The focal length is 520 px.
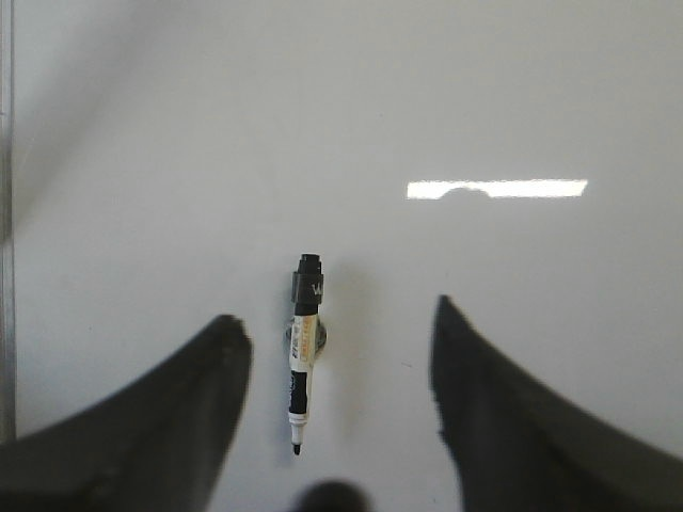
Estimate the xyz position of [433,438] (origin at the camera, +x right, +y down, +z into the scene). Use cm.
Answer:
(6.6, 14.8, 37.8)

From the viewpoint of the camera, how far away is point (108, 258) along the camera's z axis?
389mm

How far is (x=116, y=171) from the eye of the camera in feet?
1.276

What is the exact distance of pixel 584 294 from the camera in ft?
1.219

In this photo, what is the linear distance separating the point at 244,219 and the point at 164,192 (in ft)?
0.205

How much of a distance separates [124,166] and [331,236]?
162mm

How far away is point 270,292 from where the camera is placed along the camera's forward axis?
0.384 meters

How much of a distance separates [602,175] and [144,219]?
331 millimetres

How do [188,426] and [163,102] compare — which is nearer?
[188,426]

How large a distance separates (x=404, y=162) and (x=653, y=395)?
9.36 inches

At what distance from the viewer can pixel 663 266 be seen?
1.206 feet

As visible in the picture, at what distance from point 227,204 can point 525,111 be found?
22.5 centimetres

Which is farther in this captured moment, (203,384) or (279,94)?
(279,94)

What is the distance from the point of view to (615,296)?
370 mm

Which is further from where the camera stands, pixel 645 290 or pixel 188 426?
pixel 645 290

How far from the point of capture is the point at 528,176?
375 mm

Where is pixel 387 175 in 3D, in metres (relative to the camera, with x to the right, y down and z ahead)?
(0.033, -0.041, 0.380)

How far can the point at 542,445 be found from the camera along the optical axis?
0.234ft

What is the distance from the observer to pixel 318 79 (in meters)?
0.383

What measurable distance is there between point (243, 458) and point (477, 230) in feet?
0.779

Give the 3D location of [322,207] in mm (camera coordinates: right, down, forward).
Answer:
(-14, -18, 382)
